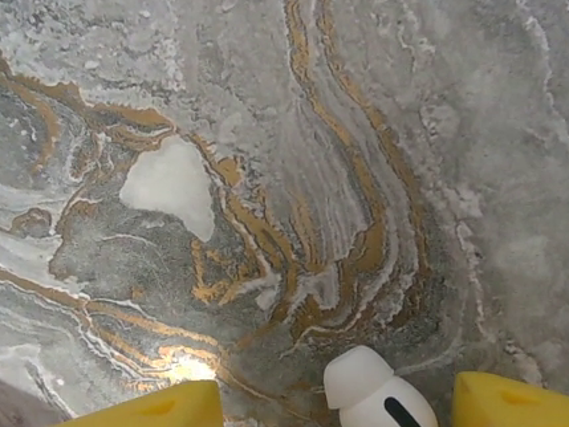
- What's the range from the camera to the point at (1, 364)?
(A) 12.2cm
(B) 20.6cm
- (A)
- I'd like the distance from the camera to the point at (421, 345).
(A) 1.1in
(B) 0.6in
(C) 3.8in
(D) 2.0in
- (C)
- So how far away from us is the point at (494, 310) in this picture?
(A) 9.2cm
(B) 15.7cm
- (A)
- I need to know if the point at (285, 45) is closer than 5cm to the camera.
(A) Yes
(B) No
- (B)
